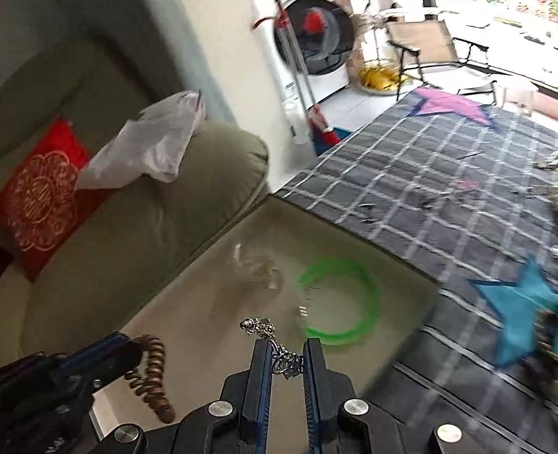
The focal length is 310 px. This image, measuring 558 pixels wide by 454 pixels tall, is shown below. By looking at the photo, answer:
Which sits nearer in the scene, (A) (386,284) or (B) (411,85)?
(A) (386,284)

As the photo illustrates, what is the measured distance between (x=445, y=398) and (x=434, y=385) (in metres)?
0.014

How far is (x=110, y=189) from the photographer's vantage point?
0.764 meters

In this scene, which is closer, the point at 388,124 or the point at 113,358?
the point at 113,358

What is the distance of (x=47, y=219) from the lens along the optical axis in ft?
2.356

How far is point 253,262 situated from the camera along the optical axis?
28.6 cm

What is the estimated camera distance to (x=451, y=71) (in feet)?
4.222

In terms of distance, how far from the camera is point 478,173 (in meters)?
0.328

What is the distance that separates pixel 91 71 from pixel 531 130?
1254 millimetres

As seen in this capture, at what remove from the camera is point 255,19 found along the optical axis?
0.989 metres

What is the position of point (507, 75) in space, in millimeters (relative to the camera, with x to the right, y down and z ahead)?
(1342, -981, 1309)

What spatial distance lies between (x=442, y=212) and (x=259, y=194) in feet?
1.319

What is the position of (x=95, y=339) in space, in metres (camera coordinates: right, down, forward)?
(-0.396, 0.225, 0.540)

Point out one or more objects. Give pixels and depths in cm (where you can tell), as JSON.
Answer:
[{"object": "knotty silver chain", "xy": [278, 351]}, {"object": "smooth green bangle", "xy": [338, 301]}, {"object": "quilted plaid bed cover", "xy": [418, 191], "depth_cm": 33.1}]

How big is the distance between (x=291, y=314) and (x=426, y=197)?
0.201 meters

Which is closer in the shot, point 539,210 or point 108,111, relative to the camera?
point 539,210

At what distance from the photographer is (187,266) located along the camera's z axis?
0.310 m

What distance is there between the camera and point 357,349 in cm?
22.3
